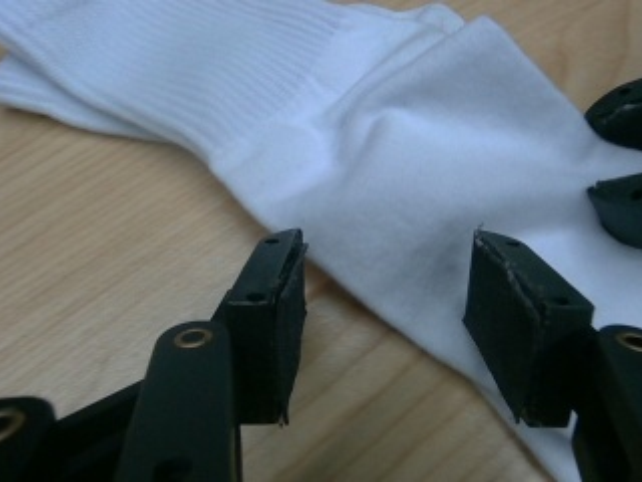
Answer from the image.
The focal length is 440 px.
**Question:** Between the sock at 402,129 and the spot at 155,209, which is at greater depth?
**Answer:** I'd go with the spot at 155,209.

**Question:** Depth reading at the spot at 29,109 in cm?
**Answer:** The spot at 29,109 sits about 14.3 cm away.

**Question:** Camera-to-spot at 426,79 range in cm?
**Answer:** It's about 10.0 cm away.

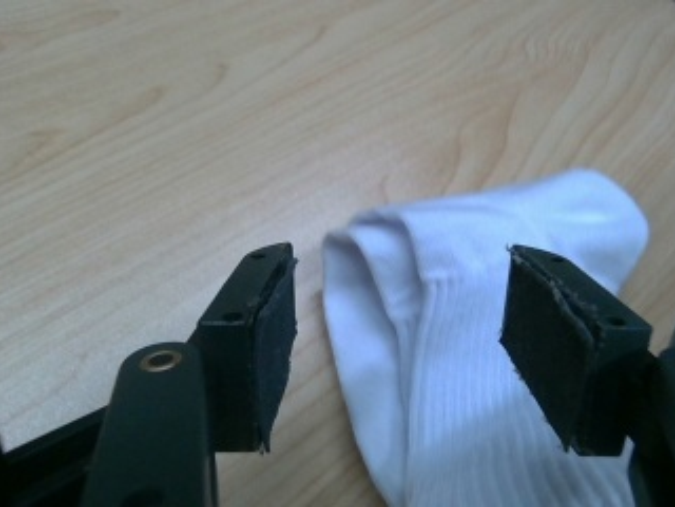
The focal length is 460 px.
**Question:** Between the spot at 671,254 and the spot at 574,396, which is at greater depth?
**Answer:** I'd go with the spot at 671,254.

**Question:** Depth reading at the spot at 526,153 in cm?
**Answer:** The spot at 526,153 sits about 22.6 cm away.

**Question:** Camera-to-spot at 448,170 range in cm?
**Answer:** It's about 21.1 cm away.

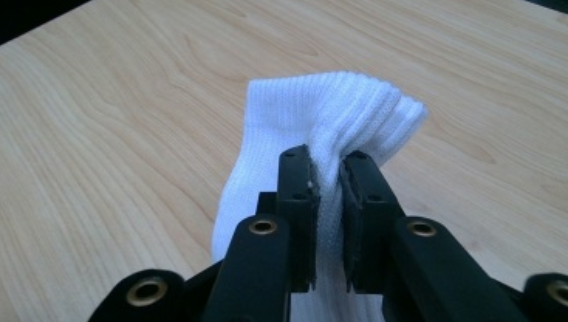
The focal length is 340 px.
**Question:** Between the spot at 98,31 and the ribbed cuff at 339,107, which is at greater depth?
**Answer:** I'd go with the spot at 98,31.

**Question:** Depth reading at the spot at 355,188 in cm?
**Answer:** The spot at 355,188 sits about 8.6 cm away.

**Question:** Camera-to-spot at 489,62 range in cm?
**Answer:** It's about 26.1 cm away.

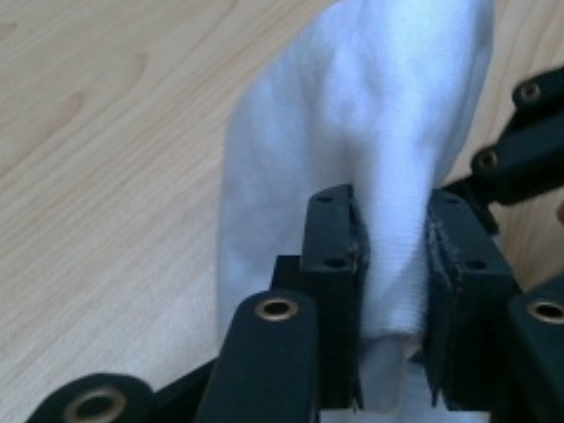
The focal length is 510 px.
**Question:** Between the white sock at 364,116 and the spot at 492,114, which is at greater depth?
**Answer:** I'd go with the spot at 492,114.

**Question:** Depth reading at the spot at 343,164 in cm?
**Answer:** The spot at 343,164 sits about 10.0 cm away.

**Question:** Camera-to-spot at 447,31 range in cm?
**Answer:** It's about 9.6 cm away.

